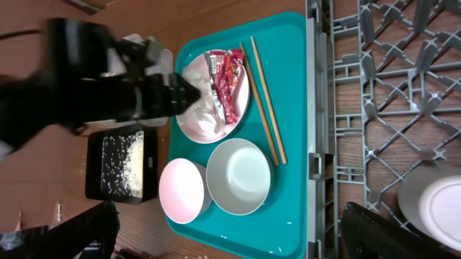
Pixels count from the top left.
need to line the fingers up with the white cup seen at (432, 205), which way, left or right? right
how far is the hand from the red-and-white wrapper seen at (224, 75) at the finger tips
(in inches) approx. 13.6 inches
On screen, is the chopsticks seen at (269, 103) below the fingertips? no
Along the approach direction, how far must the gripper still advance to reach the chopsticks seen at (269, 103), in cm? approx. 30.9 centimetres
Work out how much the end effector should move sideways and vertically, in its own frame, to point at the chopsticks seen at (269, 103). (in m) right by 0.067 metres and down by 0.056 metres
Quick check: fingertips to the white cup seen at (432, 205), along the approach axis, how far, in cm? approx. 6.7 centimetres
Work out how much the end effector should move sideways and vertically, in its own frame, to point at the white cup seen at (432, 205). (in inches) right by 6.2 inches and down by 2.2 inches
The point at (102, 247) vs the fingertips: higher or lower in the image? lower
